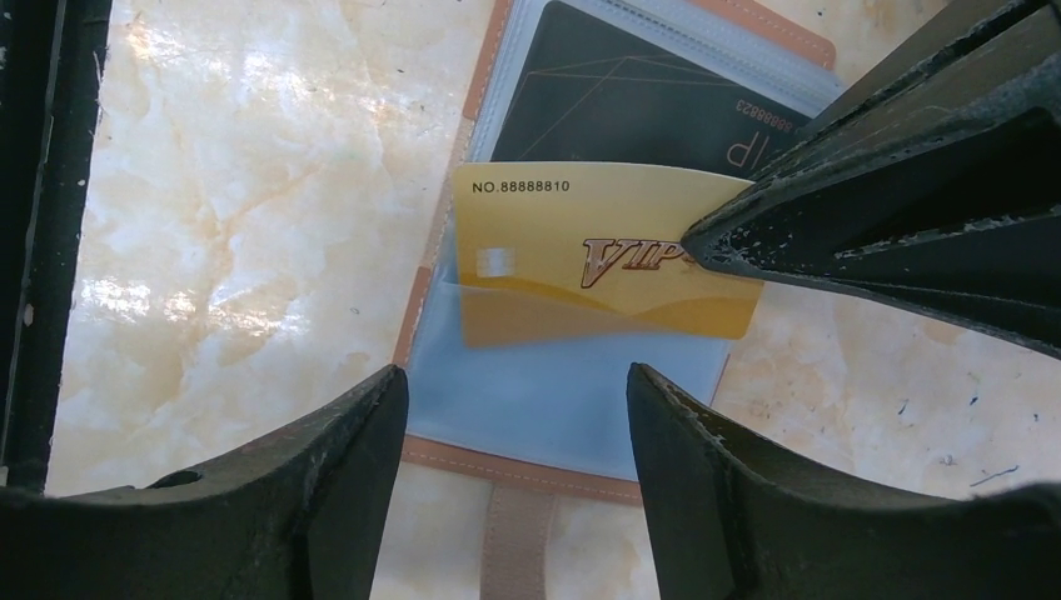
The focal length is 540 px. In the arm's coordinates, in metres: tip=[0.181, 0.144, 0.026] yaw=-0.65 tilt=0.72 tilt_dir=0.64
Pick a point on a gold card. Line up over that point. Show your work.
Gold card: at (576, 268)
Going straight down, the gripper lands at: (508, 367)
Gap right in the image ≈ 0.017 m
Gap up in the image ≈ 0.031 m
Image right, in the arm's axes = (cos(yaw), sin(yaw)) = (cos(-0.65), sin(-0.65)) = (0.796, -0.605)
Image up, in the arm's axes = (-sin(yaw), cos(yaw)) = (0.605, 0.796)
Move = gap right · image right + gap up · image up = 0.017 · (0.796, -0.605) + 0.031 · (0.605, 0.796) = (0.032, 0.014) m
Target = tip + move = (0.181, 0.144) + (0.032, 0.014) = (0.213, 0.158) m
Distance to move = √(0.032² + 0.014²) = 0.035 m
Lined up to begin with (within 0.02 m)? 0.035 ≥ 0.02, so no
